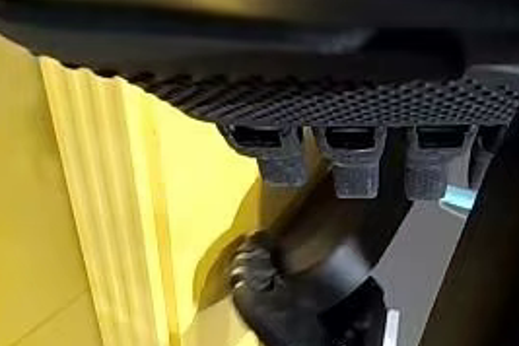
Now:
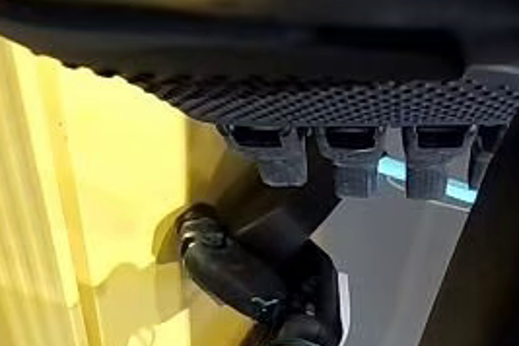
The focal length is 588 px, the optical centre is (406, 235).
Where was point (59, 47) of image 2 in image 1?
on the gripper
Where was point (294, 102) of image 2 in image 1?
on the gripper
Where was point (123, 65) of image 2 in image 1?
on the gripper
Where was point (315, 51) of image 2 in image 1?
on the gripper
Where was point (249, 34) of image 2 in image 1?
on the gripper
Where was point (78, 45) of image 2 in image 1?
on the gripper
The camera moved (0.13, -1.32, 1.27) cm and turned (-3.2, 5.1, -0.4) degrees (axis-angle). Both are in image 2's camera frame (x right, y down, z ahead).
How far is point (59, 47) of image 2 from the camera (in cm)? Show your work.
Match in image 1: it moves with the camera, so can't triangulate
Depth ~ 6.5 cm
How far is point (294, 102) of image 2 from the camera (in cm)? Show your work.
Match in image 1: it moves with the camera, so can't triangulate
Depth ~ 9.1 cm
